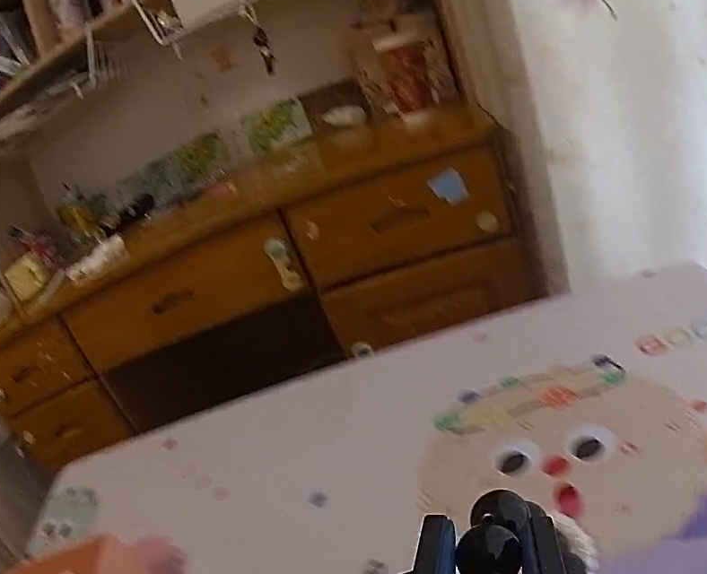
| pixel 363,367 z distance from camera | 45.3 cm |
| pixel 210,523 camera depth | 35.6 cm |
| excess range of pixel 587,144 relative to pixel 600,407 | 15.2 cm |
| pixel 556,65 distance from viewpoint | 44.0 cm |
